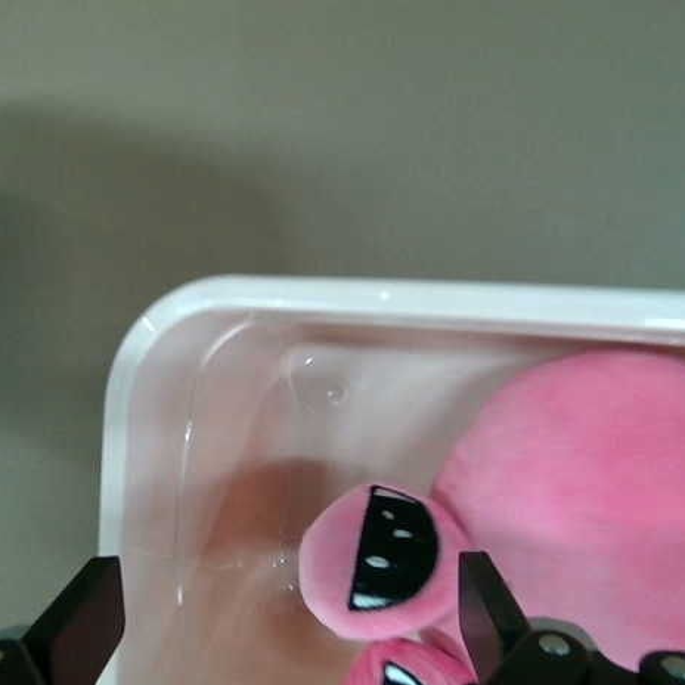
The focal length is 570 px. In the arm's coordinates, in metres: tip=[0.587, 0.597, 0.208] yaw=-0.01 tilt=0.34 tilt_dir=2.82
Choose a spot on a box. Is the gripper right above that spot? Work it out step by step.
Box: pixel (264, 394)
Where the gripper would land: (371, 488)
Error right in the picture ≈ -0.087 m
Error up in the picture ≈ 0.034 m
Picture right, in the arm's axes = (cos(yaw), sin(yaw)) = (cos(-0.01), sin(-0.01)) = (1.000, -0.010)
Picture up, in the arm's axes = (-sin(yaw), cos(yaw)) = (0.010, 1.000)
Move = error right · picture right + error up · picture up = -0.087 · (1.000, -0.010) + 0.034 · (0.010, 1.000) = (-0.087, 0.035) m
Goal = tip + move = (0.587, 0.597) + (-0.087, 0.035) = (0.500, 0.632) m
Length of the move = √((-0.087)² + 0.035²) = 0.094 m
Lined up (within 0.02 m)? 0.094 ≥ 0.02, so no
